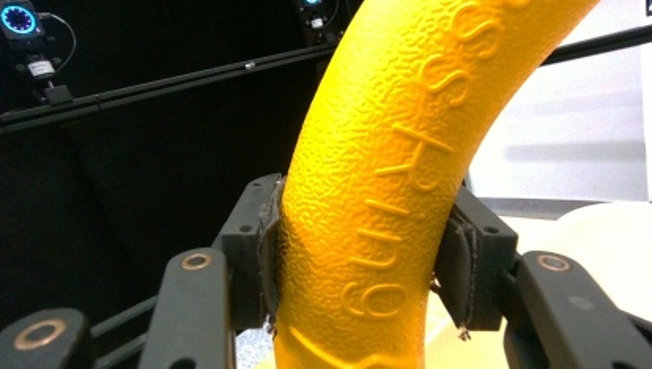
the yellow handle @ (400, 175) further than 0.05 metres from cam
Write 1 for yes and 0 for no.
1
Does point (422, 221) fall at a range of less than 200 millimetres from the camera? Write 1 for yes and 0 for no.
1
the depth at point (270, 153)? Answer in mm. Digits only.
1204
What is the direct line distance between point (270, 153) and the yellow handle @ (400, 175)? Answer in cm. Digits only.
116.1
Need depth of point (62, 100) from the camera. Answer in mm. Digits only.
749
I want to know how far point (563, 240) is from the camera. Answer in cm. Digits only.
21.5
